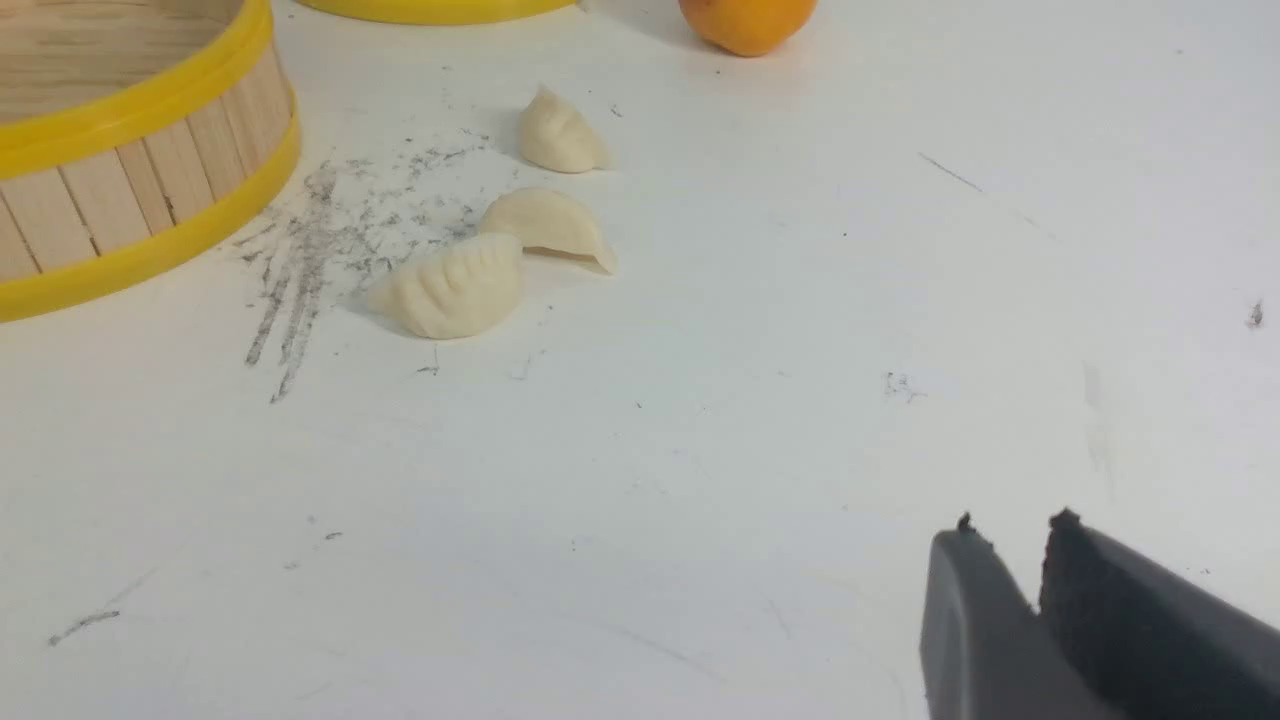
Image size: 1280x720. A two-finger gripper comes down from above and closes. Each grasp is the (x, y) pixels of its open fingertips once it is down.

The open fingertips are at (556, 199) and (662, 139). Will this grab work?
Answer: No

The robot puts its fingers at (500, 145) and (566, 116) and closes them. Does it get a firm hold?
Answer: Yes

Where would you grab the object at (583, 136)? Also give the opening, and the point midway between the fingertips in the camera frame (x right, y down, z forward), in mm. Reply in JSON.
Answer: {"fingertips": [[501, 164], [599, 117]], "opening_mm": 61, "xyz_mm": [-49, -110, 419]}

